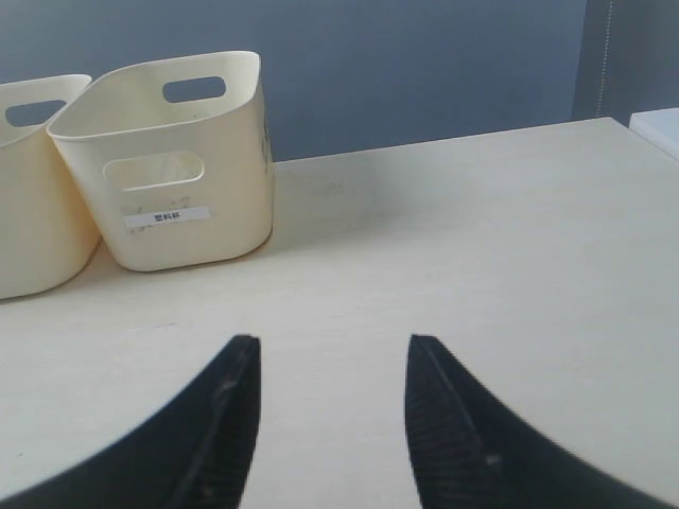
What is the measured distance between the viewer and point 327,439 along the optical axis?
317mm

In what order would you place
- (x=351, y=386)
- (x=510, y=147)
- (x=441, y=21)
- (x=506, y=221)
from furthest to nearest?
(x=441, y=21) > (x=510, y=147) > (x=506, y=221) > (x=351, y=386)

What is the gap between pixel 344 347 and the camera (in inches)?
14.98

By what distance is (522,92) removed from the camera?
0.942 meters

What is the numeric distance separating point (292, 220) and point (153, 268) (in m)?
0.145

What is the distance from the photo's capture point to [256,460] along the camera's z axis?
0.312 metres

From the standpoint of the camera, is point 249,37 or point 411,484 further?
point 249,37

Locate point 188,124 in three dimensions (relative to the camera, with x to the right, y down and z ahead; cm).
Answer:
(-11.6, -8.4, 40.8)

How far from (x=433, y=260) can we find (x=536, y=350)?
125 mm

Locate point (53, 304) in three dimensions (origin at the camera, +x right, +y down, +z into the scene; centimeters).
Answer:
(-25.3, 6.5, 47.1)

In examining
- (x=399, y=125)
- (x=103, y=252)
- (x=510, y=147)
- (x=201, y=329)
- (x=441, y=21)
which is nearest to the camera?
(x=201, y=329)

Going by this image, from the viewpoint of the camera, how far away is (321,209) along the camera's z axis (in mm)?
557

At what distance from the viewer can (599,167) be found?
0.555 meters

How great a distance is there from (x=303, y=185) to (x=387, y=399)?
329 millimetres

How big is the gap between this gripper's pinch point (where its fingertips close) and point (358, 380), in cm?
24.3

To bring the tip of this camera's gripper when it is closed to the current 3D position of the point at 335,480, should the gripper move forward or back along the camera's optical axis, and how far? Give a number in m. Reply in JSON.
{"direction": "forward", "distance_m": 0.174}

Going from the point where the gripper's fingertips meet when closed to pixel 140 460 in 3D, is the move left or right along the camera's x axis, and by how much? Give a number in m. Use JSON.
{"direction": "left", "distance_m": 0.025}

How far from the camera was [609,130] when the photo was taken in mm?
626

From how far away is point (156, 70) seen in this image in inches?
24.29

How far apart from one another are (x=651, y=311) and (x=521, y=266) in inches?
3.80

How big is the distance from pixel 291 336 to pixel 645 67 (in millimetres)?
788

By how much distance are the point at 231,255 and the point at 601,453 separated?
13.04 inches

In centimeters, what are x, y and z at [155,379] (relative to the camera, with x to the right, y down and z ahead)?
(-13.1, 10.6, 37.9)

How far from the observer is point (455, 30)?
89.0cm

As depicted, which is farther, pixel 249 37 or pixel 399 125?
pixel 399 125

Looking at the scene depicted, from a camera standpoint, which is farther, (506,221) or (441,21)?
(441,21)

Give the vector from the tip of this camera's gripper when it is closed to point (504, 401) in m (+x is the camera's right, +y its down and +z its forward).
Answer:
(0.103, 0.072, 0.203)
